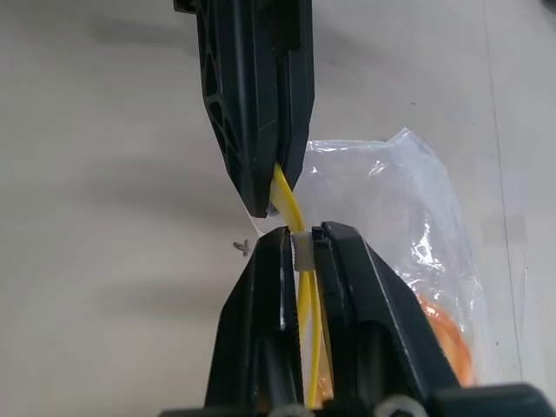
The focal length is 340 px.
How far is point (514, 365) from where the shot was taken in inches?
8.09

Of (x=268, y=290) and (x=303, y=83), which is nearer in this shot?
(x=268, y=290)

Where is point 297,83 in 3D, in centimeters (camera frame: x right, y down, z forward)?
(0.7, -3.5, 9.6)

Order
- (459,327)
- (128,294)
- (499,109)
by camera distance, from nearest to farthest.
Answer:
(128,294), (459,327), (499,109)

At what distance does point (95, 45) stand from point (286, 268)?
12.9 centimetres

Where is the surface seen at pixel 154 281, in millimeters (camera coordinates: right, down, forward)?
(-45, 29, 132)

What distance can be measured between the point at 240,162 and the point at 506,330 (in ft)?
0.698

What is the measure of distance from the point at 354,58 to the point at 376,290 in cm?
18.0

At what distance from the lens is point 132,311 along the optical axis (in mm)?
126

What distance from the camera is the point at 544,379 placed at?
21.6cm

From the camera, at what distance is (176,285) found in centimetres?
13.4

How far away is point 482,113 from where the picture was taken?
0.262m

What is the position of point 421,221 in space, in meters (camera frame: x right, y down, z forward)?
(0.086, 0.008, 0.194)

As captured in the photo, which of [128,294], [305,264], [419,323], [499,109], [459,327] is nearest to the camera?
[419,323]

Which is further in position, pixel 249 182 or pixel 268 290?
pixel 249 182

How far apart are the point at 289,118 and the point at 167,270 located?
3.10 inches

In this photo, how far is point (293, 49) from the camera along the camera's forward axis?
0.089 meters

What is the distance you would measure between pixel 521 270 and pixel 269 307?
0.808ft

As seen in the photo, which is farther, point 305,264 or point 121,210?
point 121,210

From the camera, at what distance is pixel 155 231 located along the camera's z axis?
13.5 cm

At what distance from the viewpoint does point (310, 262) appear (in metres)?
0.090

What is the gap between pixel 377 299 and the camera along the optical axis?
0.064m
